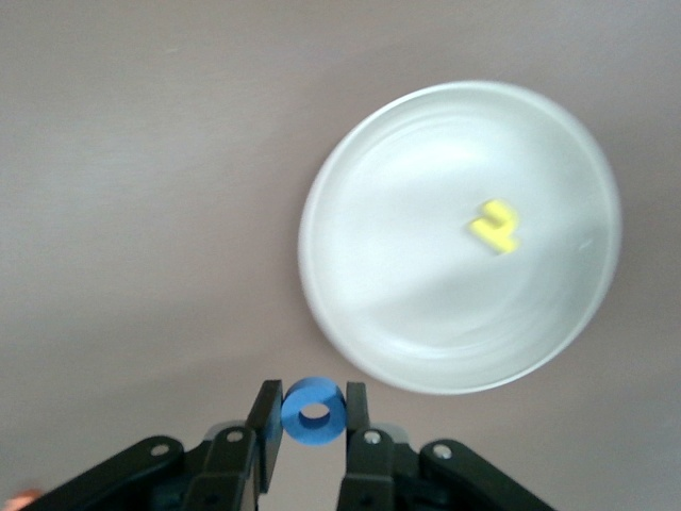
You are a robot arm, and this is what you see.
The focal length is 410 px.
**pixel (412, 100) or pixel (139, 325) nearer to camera
Answer in a sentence.**
Pretty sure it's pixel (412, 100).

**How far is the beige plate at pixel (405, 320) located from pixel (35, 464) in cm? Answer in a sentence.**
They're about 30.7 cm apart.

**Please tell me the depth of the beige plate at pixel (405, 320) as seen from the camera. [cm] Answer in a sentence.**
The beige plate at pixel (405, 320) sits about 28.8 cm away.

**Given pixel (551, 463) and pixel (328, 33), return the one closer to the camera. Tell me briefly.**
Pixel (328, 33).

**I'm trying to figure out if pixel (35, 464) or pixel (304, 258) is closer to the camera. Which? Tell me briefly.**
Pixel (304, 258), it seems.

**Is pixel (132, 150) in excess of 19 cm from the lens?**
Yes

**dist pixel (304, 258) to pixel (139, 325) in cm? Answer in a sentence.**
I get 13.6 cm.

